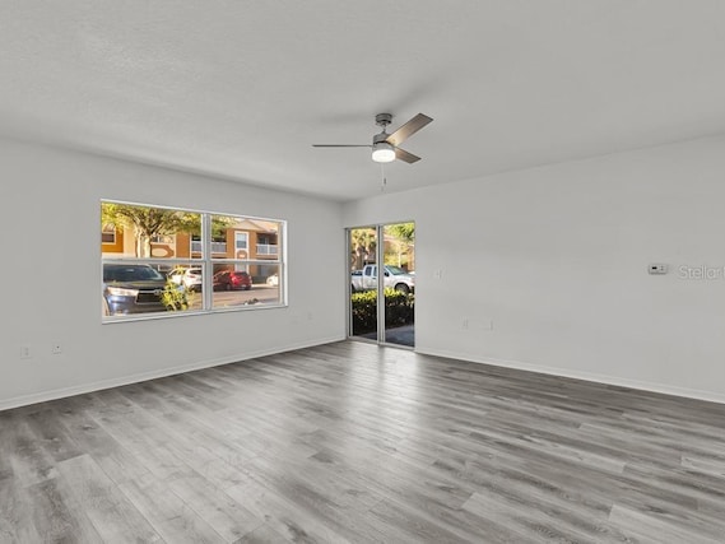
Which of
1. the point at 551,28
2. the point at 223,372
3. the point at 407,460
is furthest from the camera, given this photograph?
the point at 223,372

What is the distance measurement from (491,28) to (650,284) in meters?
3.48

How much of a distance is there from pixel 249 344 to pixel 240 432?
8.73ft

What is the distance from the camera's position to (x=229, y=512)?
200 cm

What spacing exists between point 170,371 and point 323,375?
1.92 m

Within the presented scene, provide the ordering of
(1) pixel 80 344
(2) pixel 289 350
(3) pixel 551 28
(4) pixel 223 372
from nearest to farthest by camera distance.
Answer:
1. (3) pixel 551 28
2. (1) pixel 80 344
3. (4) pixel 223 372
4. (2) pixel 289 350

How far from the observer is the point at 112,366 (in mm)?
4128

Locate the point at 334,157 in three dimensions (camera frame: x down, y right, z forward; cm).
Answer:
(-128, -32, 419)

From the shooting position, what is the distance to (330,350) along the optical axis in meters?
6.02

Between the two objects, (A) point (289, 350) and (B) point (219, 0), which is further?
(A) point (289, 350)

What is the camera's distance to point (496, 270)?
17.1 feet

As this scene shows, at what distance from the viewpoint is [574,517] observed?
201 cm

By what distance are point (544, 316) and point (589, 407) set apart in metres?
1.38

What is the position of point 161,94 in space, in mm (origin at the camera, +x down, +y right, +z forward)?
(-1289, -1471, 2678)

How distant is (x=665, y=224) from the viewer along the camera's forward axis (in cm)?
406

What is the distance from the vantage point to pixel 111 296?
425cm

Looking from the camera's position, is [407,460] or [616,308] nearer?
[407,460]

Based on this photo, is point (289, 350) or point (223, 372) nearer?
point (223, 372)

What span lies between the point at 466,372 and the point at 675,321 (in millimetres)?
2195

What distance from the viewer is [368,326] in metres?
6.99

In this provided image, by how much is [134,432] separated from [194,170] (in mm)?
3099

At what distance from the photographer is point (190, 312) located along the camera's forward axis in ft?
16.1

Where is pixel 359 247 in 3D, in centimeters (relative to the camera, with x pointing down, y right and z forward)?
(-44, -6, 693)
